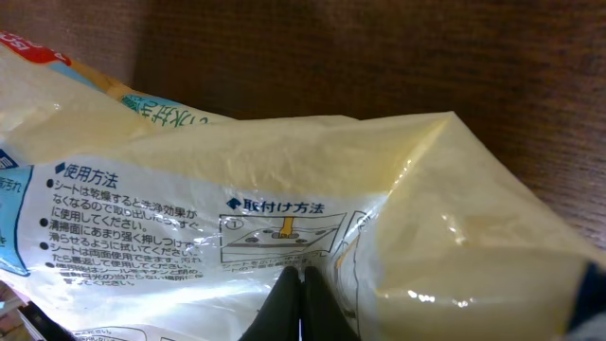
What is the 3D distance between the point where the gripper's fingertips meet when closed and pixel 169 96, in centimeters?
8.6

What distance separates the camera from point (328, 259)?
86 mm

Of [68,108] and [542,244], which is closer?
[542,244]

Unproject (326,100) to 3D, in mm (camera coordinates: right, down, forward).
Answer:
(7, -19, 86)

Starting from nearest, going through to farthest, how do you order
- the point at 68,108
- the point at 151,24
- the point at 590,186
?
the point at 590,186 → the point at 68,108 → the point at 151,24

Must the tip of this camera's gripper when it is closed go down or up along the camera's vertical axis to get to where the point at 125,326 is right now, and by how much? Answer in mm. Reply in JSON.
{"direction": "down", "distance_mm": 18}

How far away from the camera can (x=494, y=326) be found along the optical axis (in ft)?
0.218

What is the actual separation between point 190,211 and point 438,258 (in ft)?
0.199

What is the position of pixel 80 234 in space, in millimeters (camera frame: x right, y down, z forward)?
(-57, 17, 79)

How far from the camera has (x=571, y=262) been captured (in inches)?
2.47

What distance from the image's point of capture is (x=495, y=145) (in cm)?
6.8

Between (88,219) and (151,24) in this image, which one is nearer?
(88,219)

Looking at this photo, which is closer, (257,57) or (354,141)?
(354,141)

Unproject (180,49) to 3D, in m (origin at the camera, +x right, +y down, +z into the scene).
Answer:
(-0.043, -0.043, 0.109)

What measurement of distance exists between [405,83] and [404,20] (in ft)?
0.046

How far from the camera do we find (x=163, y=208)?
3.07 inches

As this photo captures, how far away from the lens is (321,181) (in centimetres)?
7.5

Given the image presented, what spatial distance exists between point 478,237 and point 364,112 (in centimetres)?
4.0

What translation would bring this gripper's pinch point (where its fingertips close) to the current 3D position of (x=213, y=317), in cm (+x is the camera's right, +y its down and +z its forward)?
(-2.9, 1.5, 0.7)

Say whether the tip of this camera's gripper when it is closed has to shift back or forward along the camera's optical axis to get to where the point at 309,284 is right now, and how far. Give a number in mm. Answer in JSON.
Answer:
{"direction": "back", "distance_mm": 17}

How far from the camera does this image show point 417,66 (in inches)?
2.79

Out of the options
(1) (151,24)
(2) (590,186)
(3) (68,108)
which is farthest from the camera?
(1) (151,24)

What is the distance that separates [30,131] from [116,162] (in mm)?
30

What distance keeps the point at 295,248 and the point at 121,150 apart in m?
0.052

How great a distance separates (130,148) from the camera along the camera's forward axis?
0.077 m

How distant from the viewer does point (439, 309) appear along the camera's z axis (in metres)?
0.069

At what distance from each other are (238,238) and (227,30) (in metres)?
0.063
